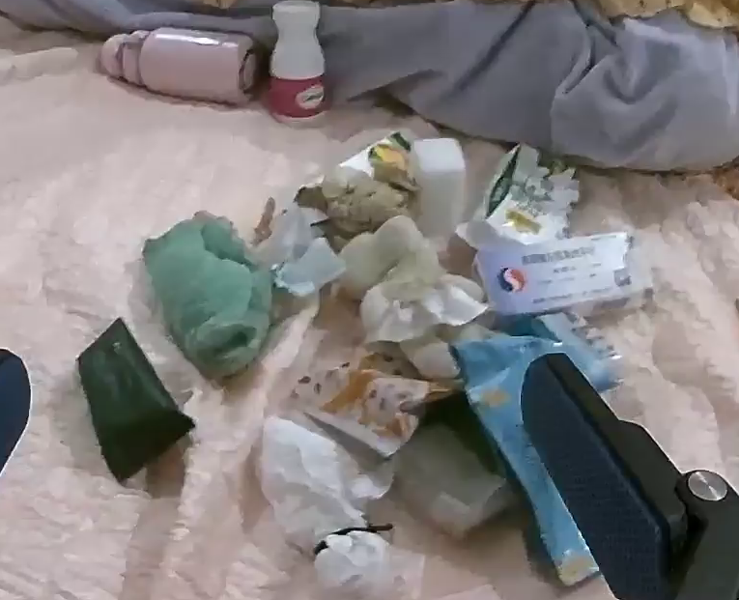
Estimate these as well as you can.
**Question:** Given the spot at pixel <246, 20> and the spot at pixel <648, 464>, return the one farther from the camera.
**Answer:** spot at pixel <246, 20>

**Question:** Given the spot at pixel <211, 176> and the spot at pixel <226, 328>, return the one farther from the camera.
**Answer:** spot at pixel <211, 176>

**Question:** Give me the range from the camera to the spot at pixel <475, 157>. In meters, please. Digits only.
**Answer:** 0.484

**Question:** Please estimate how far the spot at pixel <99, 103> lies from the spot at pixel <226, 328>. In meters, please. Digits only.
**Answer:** 0.343

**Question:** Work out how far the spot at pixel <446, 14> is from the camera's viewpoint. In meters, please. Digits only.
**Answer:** 0.443

